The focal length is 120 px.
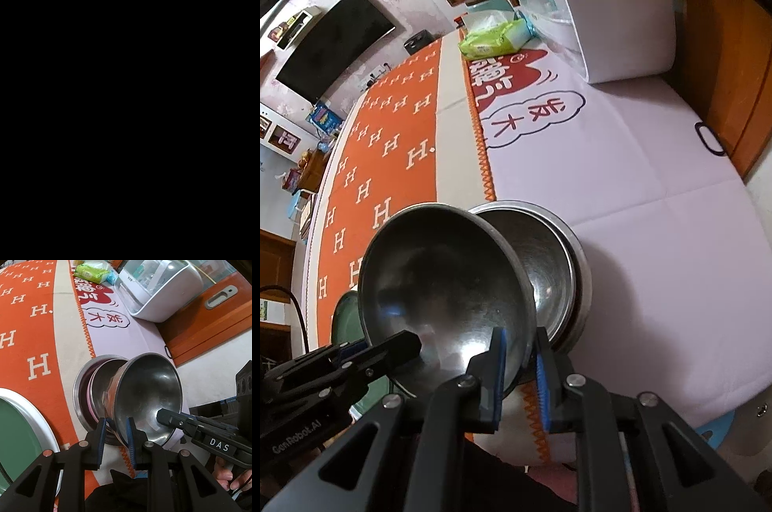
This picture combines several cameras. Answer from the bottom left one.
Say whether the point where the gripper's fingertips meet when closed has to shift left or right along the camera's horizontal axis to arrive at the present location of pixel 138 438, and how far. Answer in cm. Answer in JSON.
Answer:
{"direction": "right", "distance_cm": 2.2}

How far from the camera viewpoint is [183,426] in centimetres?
12.2

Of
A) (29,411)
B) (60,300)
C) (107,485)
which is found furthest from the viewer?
(60,300)

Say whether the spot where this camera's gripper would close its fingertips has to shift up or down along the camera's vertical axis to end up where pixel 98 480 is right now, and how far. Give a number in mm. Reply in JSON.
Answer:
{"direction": "down", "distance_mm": 135}

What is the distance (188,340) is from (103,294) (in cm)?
33.9

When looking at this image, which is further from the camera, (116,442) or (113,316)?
(113,316)

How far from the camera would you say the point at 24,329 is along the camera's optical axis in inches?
6.69

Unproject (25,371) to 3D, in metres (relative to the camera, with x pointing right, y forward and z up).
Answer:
(-0.181, 0.159, 0.030)

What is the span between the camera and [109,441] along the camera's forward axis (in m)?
0.188

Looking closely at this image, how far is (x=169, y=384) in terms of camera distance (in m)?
0.161

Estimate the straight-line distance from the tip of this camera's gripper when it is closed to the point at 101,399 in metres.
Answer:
0.041

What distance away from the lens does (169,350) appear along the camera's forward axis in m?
0.413

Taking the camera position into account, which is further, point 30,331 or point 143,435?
point 30,331

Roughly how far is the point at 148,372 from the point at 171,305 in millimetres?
320

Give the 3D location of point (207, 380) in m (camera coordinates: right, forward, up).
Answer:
(0.270, 0.324, 0.021)

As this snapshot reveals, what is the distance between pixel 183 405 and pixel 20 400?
432 mm

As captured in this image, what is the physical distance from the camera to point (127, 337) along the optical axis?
319mm

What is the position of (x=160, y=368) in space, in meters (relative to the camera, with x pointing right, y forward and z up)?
(0.046, 0.154, 0.023)

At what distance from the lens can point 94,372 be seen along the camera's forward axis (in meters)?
0.162

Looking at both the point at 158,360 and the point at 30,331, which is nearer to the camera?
the point at 158,360

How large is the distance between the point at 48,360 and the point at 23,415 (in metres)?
0.113

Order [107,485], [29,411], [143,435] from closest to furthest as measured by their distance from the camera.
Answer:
1. [143,435]
2. [29,411]
3. [107,485]

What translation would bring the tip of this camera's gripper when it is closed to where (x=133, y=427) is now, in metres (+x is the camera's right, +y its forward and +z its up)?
(0.018, -0.032, 0.006)

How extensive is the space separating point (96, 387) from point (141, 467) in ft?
0.383

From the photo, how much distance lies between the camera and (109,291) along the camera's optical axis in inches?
14.27

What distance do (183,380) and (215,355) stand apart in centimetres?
15.4

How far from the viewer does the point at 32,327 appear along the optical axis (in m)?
0.182
